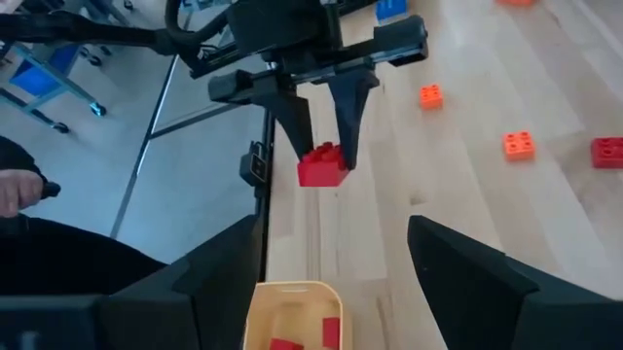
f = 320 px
Which of these two is further from the camera: point (424, 236), point (416, 36)? Use a full sentence. Comparing point (416, 36) and point (424, 236), the more distant object is point (416, 36).
Which of these two is further from the camera: point (433, 21), point (616, 146)? Use a full sentence. Comparing point (616, 146) and point (433, 21), the more distant object is point (433, 21).
Which of these two is further from the camera: point (76, 217), point (541, 239)? Use a full sentence. Comparing point (541, 239) and point (76, 217), the more distant object is point (76, 217).
For this image, determine the depth of point (433, 234). Report lengths in meters. Use a full sentence. The distance from the camera to point (433, 234) is 0.092 meters.
